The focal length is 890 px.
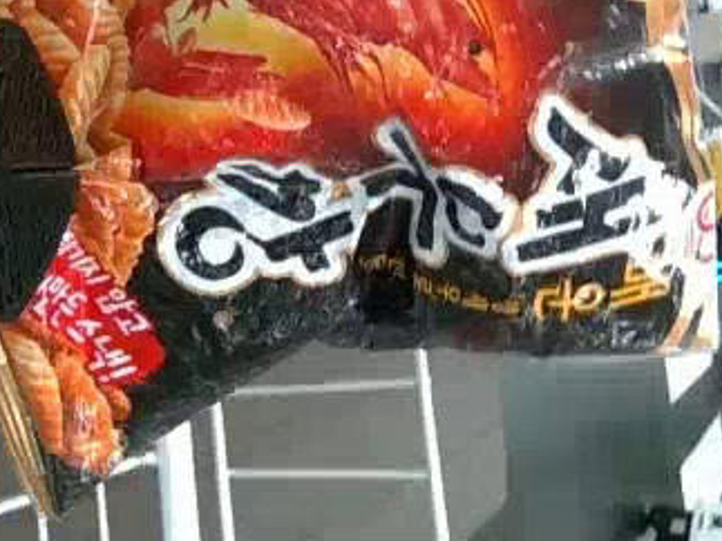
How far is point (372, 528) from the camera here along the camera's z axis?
0.77 meters

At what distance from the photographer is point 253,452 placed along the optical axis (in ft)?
2.12

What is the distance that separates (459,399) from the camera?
951 mm

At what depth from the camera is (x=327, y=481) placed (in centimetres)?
71.9

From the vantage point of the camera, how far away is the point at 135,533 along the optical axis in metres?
0.54

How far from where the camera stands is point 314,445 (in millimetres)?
709

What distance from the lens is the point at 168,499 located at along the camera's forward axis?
1.015ft
